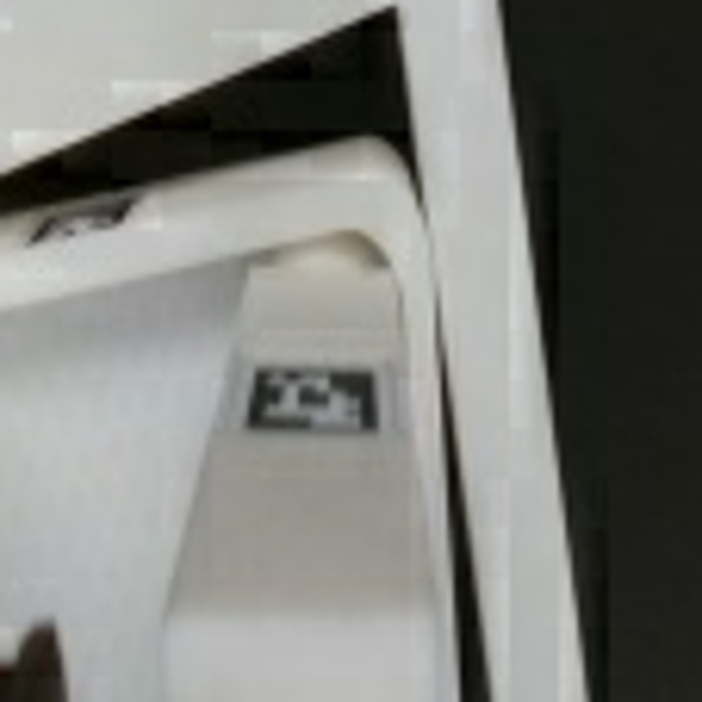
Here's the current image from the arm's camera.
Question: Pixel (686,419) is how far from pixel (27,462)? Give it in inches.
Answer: 6.3 inches

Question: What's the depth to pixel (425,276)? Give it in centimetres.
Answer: 20.9 centimetres

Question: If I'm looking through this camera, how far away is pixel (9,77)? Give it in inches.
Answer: 8.0 inches

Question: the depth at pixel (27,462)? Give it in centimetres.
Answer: 23.9 centimetres

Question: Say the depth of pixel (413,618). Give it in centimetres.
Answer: 11.5 centimetres

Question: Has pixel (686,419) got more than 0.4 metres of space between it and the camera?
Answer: No

